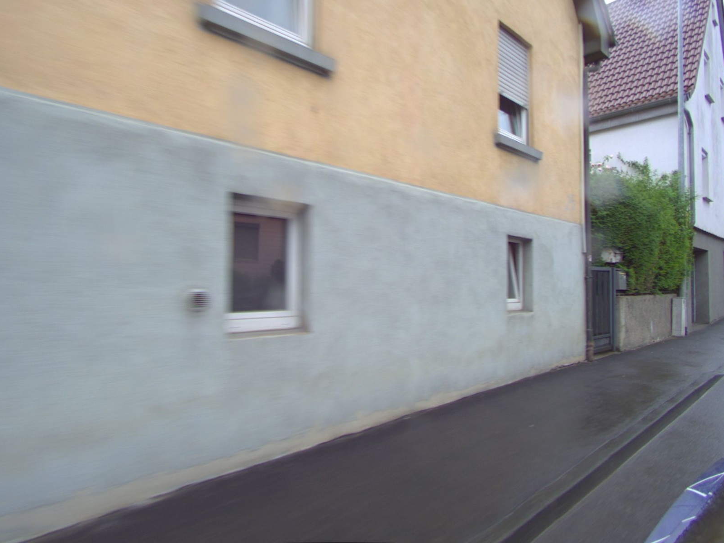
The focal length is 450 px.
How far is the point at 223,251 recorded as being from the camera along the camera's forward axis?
2886mm

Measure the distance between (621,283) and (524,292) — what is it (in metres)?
3.16

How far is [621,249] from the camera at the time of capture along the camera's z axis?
27.5ft

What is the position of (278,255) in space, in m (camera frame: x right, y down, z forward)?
(-0.65, -0.12, 3.41)

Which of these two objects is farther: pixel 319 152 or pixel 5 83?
pixel 319 152

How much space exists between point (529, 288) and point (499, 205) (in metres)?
1.29

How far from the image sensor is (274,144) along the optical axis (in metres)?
3.25

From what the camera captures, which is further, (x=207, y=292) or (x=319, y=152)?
(x=319, y=152)

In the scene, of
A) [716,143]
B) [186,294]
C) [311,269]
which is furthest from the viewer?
[716,143]

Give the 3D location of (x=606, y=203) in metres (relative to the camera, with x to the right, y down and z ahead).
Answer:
(4.44, -1.19, 8.42)

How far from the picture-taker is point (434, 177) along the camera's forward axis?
179 inches

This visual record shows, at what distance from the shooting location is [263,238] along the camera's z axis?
3.31 m

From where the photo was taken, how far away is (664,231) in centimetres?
921

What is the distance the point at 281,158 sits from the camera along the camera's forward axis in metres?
3.19

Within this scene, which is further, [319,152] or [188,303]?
[319,152]

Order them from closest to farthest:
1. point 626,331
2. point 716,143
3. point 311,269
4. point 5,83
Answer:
1. point 5,83
2. point 311,269
3. point 626,331
4. point 716,143

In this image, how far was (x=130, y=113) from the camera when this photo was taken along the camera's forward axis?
2.52 m

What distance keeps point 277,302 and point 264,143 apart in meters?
1.13

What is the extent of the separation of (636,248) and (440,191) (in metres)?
5.85

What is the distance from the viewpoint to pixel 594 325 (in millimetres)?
7123

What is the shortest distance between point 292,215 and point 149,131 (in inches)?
49.0

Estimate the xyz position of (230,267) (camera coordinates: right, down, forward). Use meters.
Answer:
(-0.88, -0.02, 2.93)

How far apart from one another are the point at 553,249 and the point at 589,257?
1.24m
